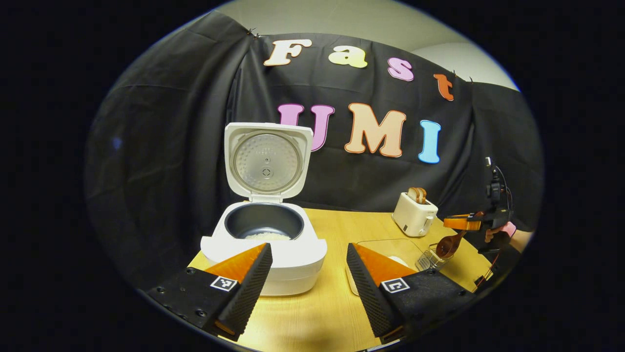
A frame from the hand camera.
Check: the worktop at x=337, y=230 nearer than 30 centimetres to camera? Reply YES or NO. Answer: NO
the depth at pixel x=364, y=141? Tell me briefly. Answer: Somewhere near 73 centimetres.
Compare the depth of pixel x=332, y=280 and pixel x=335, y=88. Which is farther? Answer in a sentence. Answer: Pixel x=335, y=88 is further.
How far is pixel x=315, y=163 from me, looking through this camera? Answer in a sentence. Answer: That's 79 centimetres.
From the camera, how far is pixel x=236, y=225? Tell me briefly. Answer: 36 centimetres.
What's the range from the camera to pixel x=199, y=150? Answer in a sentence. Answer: It's roughly 59 centimetres from the lens.
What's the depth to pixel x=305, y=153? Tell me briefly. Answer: Close to 39 centimetres.
